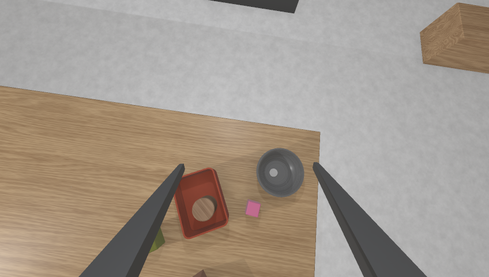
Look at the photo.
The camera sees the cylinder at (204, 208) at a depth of 36.1 centimetres.
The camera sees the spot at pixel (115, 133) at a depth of 44.8 centimetres.
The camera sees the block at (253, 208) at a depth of 38.6 centimetres.
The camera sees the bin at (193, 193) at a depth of 42.3 centimetres.
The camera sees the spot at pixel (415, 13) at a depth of 164.1 centimetres.
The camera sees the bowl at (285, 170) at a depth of 44.4 centimetres.
